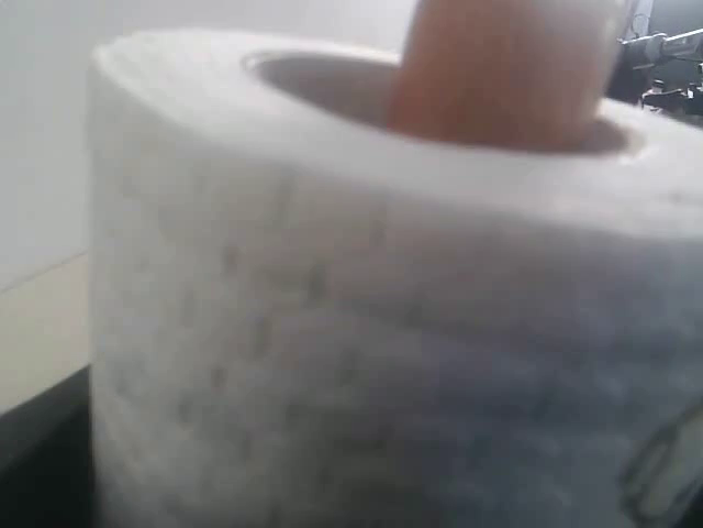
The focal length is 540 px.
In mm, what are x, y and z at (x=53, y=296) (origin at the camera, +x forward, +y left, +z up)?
(477, 259, -50)

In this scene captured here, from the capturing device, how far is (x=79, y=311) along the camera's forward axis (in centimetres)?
46.9

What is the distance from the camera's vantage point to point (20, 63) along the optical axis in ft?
1.343

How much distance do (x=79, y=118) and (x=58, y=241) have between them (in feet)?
0.374

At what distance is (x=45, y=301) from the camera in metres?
0.470

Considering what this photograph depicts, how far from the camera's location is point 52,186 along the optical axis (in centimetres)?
47.7

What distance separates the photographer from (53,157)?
0.467m

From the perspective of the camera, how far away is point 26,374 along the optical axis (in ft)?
1.312

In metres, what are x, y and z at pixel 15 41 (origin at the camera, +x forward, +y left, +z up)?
(0.400, 0.245, 0.145)

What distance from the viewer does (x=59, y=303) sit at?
47.2 centimetres

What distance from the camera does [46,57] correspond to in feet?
1.405

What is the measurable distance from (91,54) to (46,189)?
0.401ft

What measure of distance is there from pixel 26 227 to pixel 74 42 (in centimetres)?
16.0

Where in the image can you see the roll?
[330, 330]

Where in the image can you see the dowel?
(505, 66)

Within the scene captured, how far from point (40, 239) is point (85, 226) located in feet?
0.149
